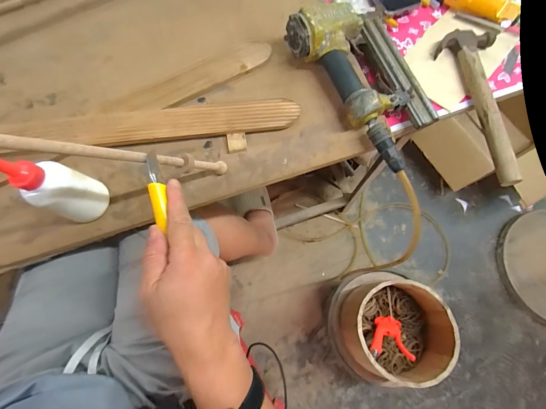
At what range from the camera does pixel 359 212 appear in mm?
1047

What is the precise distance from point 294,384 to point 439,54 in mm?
917

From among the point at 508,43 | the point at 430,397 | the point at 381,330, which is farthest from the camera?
the point at 430,397

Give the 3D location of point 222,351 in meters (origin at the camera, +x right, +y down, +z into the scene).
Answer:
(-0.048, 0.142, 0.275)

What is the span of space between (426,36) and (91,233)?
0.631 metres

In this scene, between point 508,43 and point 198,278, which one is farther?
point 508,43

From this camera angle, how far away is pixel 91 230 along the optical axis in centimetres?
40.6

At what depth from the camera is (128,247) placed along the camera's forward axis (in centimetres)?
46.5

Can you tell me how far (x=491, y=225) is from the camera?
1016mm

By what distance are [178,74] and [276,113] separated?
17.2 centimetres

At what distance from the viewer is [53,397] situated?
12.90 inches

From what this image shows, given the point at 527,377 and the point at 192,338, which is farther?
the point at 527,377

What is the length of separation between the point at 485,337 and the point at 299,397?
63.0cm

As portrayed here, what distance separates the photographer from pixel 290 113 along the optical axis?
0.433 meters

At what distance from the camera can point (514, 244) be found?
971 millimetres

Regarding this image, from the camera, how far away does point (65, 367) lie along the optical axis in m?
0.377

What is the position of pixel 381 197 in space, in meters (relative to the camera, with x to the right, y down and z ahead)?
(0.404, -0.028, 1.064)

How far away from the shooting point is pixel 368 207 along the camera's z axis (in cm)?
105.4

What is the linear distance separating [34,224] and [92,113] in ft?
0.593

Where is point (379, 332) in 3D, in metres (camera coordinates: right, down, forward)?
(0.252, 0.303, 0.674)

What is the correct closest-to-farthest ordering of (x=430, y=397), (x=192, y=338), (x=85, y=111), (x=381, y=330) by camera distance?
(x=192, y=338), (x=85, y=111), (x=381, y=330), (x=430, y=397)

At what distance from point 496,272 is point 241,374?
1.042m

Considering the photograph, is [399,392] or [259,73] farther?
[399,392]
